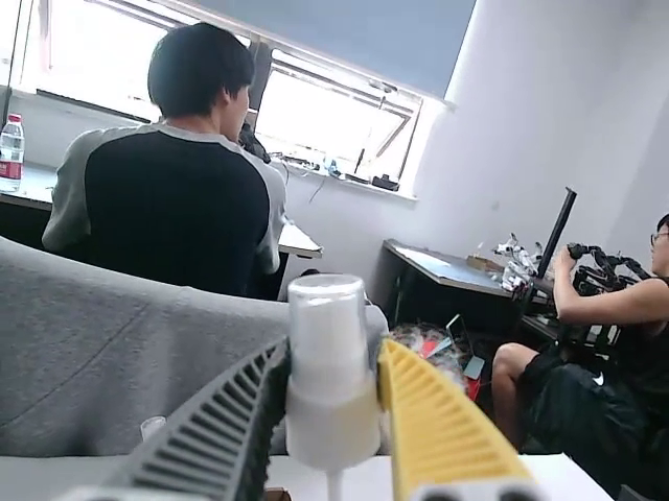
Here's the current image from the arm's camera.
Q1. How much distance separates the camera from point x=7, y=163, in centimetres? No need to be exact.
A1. 136 cm

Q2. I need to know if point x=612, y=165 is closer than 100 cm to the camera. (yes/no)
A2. no

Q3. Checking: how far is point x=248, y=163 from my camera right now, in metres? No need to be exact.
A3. 0.95 m

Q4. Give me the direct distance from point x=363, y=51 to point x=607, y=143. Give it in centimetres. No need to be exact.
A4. 161 cm

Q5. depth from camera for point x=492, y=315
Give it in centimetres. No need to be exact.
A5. 233 cm

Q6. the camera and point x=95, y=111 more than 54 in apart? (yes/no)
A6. yes

